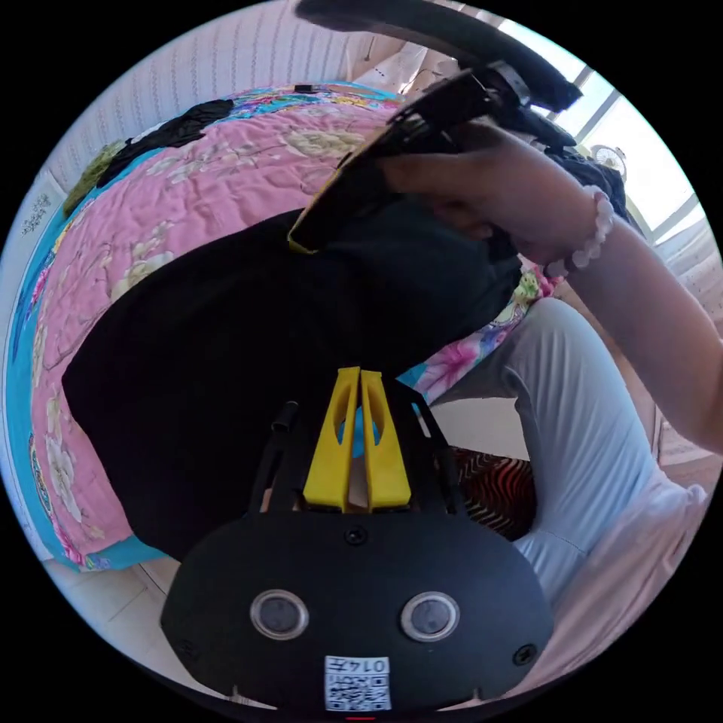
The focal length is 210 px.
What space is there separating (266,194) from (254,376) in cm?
29.6

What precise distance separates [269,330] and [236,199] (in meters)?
0.264

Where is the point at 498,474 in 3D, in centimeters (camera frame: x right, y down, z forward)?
(24.5, 19.8, 31.9)

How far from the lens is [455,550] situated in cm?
4.1

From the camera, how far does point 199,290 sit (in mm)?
168

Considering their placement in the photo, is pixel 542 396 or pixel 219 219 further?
pixel 542 396

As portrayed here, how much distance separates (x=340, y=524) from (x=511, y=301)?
42.9 cm

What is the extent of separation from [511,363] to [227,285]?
20.45 inches

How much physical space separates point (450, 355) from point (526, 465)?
0.933 feet

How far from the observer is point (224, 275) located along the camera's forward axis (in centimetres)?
17.8

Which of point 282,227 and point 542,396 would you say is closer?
point 282,227

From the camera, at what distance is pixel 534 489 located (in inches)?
11.01

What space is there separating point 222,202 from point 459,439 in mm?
1183

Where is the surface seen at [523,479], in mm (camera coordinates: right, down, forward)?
(292, 207, 297)

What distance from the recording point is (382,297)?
8.54 inches

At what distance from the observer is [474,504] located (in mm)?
305

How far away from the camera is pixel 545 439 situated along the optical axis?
0.293m

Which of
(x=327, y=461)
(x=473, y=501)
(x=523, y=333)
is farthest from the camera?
(x=523, y=333)

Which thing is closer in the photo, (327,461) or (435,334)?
(327,461)

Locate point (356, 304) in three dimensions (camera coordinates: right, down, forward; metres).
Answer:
(-0.010, -0.064, 0.211)

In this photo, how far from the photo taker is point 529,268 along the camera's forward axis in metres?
0.350

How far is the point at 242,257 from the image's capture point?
0.185 m

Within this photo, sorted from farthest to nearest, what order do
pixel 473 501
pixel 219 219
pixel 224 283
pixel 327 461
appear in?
pixel 473 501 > pixel 219 219 > pixel 224 283 > pixel 327 461
